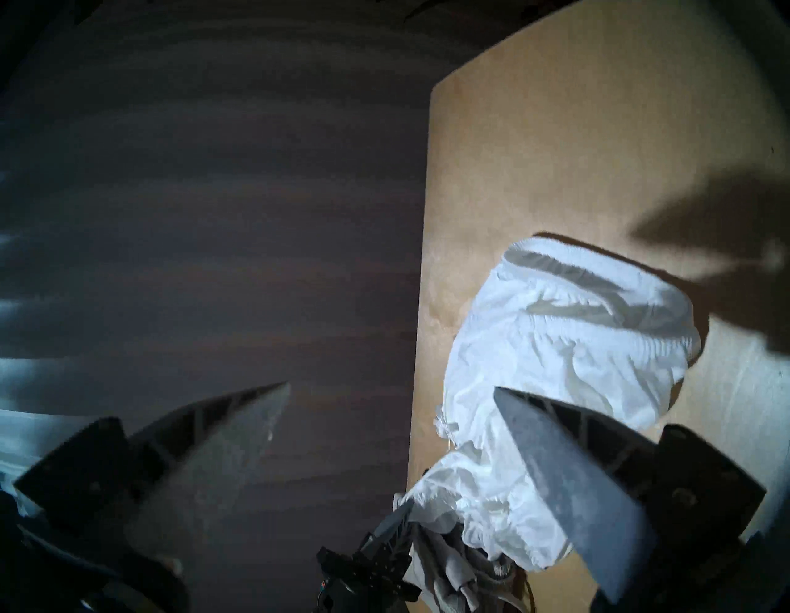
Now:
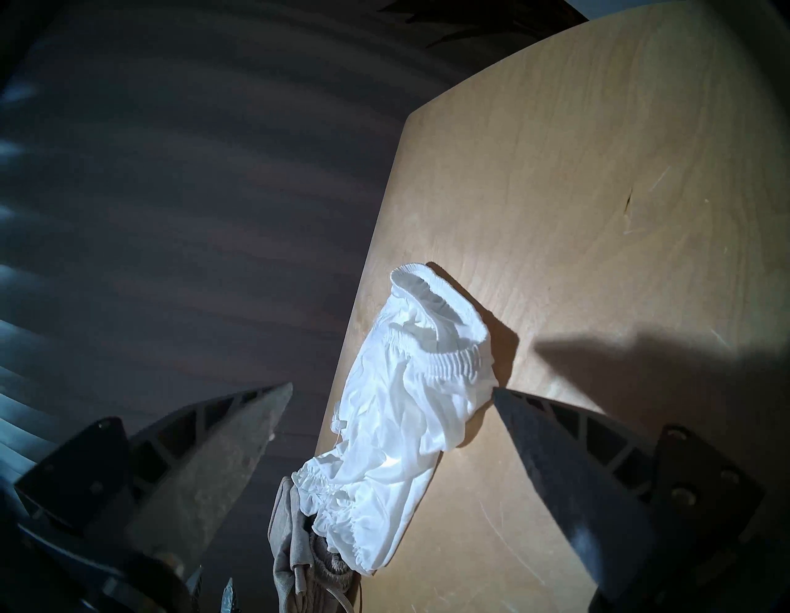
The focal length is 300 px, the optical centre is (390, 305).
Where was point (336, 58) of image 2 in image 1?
[313, 57]
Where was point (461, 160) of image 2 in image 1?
[547, 116]
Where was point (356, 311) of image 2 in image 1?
[426, 307]
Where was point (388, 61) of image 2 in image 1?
[366, 46]
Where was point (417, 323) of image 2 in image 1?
[556, 302]
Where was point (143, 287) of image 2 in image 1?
[180, 341]
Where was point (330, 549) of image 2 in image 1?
[490, 558]
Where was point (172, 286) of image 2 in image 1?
[210, 332]
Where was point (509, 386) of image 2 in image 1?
[708, 344]
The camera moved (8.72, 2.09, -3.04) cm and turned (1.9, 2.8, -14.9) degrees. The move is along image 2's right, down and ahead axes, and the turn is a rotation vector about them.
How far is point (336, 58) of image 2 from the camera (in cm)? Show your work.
Same point in image 1: (313, 57)
Lens distortion: too large to triangulate
Estimated depth ~ 78.0 cm
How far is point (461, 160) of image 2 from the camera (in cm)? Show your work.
Same point in image 1: (547, 116)
Lens distortion: too large to triangulate
Estimated depth ~ 26.3 cm
